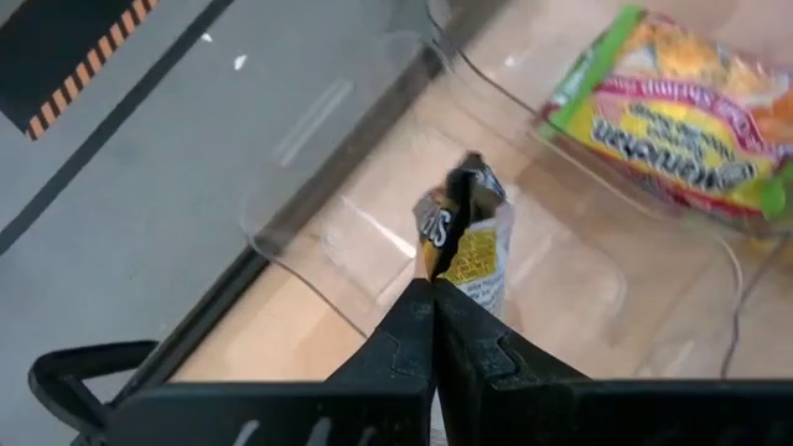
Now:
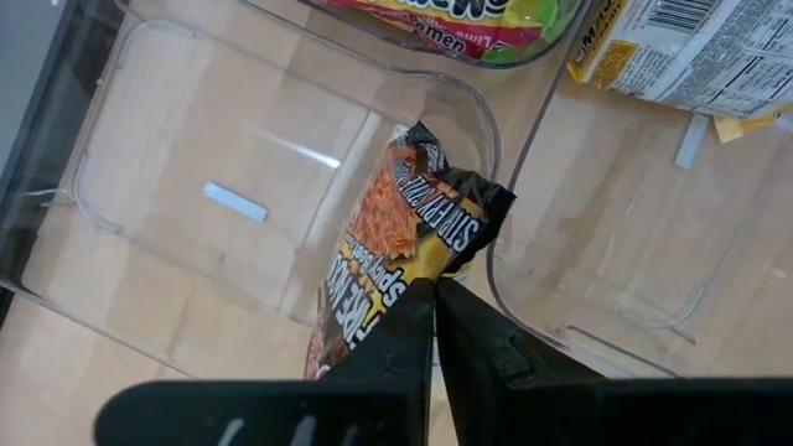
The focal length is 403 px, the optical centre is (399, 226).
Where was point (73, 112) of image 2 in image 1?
[343, 174]
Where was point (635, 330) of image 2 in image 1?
out of view
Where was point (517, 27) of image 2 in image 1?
[742, 205]
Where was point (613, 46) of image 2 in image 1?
out of view
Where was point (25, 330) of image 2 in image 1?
[242, 327]
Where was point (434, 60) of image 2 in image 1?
[633, 203]
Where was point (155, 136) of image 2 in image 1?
[396, 206]
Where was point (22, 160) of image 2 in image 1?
[300, 200]
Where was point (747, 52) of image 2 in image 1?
out of view
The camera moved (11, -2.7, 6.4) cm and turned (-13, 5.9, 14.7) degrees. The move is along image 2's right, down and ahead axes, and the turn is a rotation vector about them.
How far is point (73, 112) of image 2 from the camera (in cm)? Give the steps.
In image 1: (343, 174)
Lens distortion: small
Without the rotation = (343, 174) rotated by (13, -5.9, -14.7) degrees = (271, 98)
Parallax in x = 271 − 73 = 198 px
Pixels from centre = 271 − 399 = -128 px
Depth = (focal length × move right − pixels from centre × move ahead) / parallax = (403 × 11 − (-128) × 6.4) / 198 = (4433 − (-819.2)) / 198 = 5252.2 / 198 = 26.5 cm
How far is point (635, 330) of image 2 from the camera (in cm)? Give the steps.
In image 1: out of view, so can't triangulate
Estimated depth ≈ 25.4 cm
